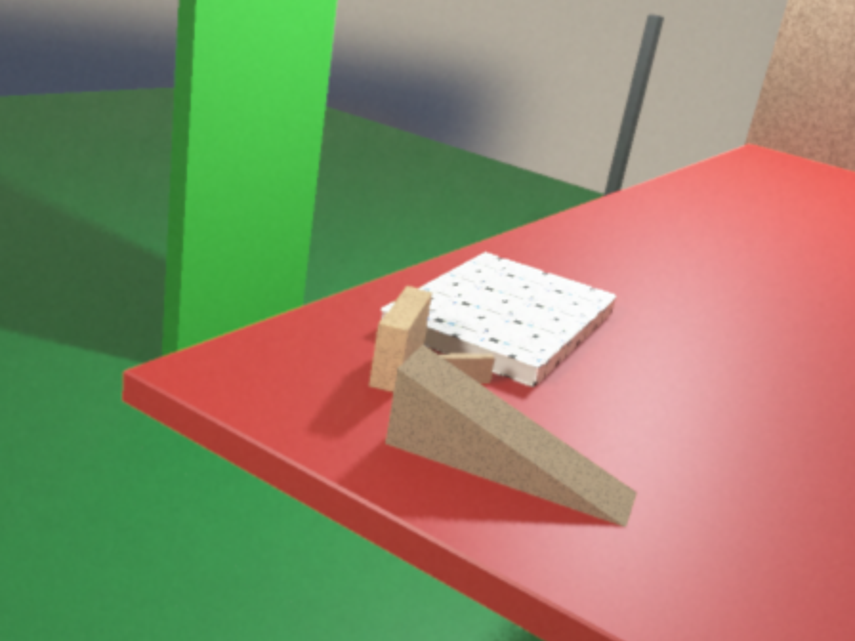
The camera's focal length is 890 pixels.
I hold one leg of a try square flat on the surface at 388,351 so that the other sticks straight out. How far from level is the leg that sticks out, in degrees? 0
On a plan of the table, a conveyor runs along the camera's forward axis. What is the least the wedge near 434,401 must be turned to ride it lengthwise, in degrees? 72
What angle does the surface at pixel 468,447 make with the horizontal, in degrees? 90
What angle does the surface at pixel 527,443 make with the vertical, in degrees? 71
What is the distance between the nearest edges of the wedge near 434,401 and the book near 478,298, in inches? 5
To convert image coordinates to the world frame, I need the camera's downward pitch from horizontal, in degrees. 24
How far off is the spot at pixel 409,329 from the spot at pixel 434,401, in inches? 4
